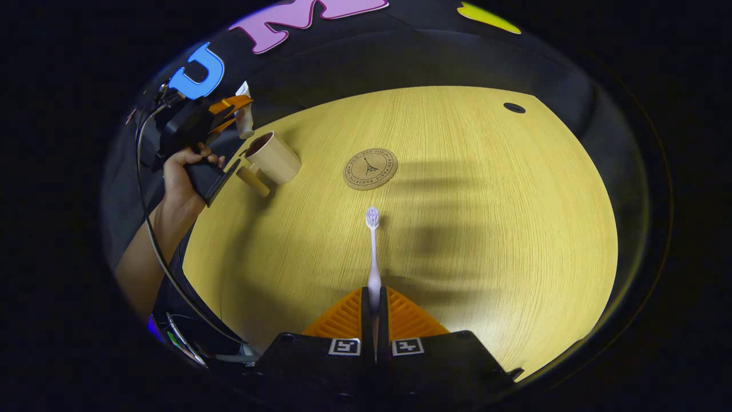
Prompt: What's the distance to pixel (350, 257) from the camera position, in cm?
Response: 22.8 cm

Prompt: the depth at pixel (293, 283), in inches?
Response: 9.2 in

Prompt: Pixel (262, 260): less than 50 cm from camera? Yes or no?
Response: yes

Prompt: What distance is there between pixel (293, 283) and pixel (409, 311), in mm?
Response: 194 mm

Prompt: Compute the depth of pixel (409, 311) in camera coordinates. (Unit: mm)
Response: 101 mm

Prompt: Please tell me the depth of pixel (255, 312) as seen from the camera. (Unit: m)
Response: 0.228 m

